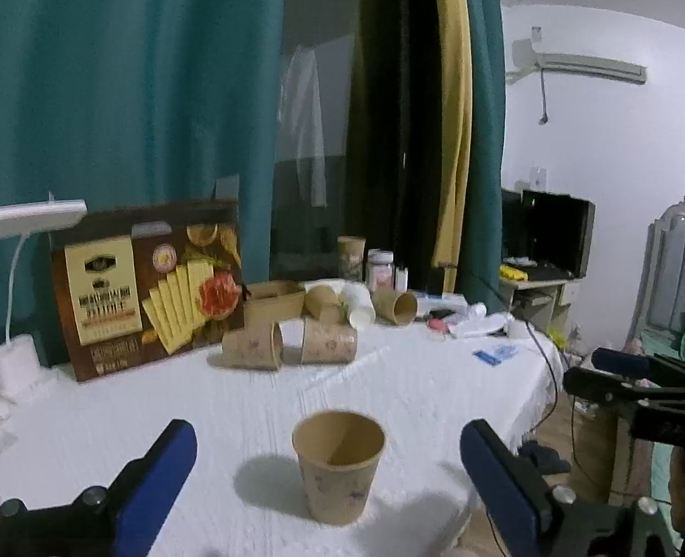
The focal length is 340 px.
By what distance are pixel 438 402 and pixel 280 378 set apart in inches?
9.28

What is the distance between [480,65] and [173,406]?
1512 mm

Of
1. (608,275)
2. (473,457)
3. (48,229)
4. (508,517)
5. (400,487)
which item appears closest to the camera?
(508,517)

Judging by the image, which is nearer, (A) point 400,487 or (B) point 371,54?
(A) point 400,487

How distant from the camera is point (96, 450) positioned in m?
0.28

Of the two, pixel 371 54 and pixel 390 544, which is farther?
pixel 371 54

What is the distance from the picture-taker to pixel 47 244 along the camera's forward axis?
43.1 cm

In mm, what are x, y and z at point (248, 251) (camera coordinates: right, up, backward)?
(-205, 63, -726)

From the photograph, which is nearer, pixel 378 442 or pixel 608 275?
pixel 378 442

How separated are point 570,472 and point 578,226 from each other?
130.2cm

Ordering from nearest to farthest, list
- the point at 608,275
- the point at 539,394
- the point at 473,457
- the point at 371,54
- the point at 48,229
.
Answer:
the point at 473,457 → the point at 48,229 → the point at 539,394 → the point at 371,54 → the point at 608,275

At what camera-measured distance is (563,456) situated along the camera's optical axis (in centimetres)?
121.7

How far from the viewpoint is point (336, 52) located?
1.45 metres

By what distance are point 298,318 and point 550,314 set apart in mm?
1473

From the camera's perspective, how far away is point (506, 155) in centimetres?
210.4

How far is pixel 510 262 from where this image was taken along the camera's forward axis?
1.62m

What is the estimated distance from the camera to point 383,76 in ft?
4.36

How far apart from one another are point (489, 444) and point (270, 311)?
628 millimetres

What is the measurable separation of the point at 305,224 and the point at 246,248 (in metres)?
0.94

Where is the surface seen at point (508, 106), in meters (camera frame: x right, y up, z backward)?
(1.191, 1.282, -2.033)

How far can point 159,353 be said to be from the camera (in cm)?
51.0

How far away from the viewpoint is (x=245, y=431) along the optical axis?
362 mm

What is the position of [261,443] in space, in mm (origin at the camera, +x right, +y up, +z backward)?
(-91, -183, -343)
